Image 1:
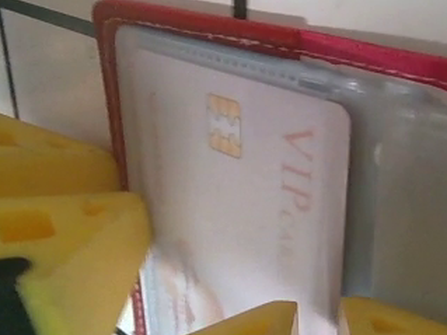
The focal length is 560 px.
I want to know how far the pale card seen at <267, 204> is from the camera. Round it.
4 in.
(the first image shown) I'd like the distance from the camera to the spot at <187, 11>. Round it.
4 in.
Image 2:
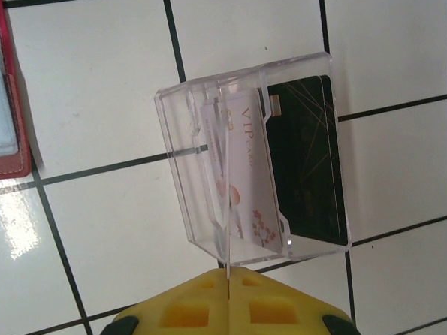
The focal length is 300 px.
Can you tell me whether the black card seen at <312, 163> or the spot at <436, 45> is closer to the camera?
The black card seen at <312, 163>.
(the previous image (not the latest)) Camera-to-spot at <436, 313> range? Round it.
3 in.
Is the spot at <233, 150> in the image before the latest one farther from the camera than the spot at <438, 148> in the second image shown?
No.
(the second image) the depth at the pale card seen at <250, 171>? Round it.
6 in.
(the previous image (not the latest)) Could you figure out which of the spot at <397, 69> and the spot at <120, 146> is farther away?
The spot at <120, 146>.
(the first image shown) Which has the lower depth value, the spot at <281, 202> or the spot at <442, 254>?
The spot at <442, 254>.
